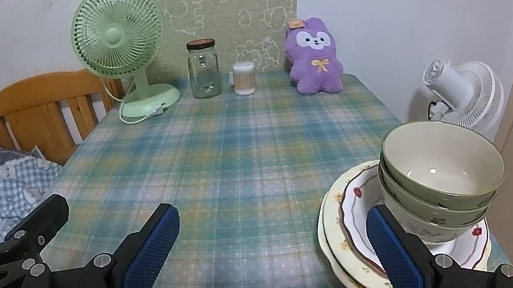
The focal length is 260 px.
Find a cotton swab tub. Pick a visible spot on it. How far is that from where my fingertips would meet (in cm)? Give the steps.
Where the fingertips would meet: at (274, 207), depth ≈ 12.9 cm
Cotton swab tub: at (244, 77), depth ≈ 60.8 cm
Ahead = object depth − fingertip depth = 60.8 − 12.9 = 47.9 cm
Right of the fingertips ≈ -6.9 cm
Down from the fingertips ≈ -17.8 cm
Total distance = √(ahead² + right² + down²) = √(47.9² + (-6.9)² + (-17.8)²) = 51.6 cm
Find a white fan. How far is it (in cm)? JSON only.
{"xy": [465, 93], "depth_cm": 60.4}
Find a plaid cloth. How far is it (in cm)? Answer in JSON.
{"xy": [232, 164], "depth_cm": 40.2}
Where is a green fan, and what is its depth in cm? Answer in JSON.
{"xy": [120, 48], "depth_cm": 43.2}
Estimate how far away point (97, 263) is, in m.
0.064
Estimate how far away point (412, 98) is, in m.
0.834
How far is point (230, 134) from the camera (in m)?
0.476
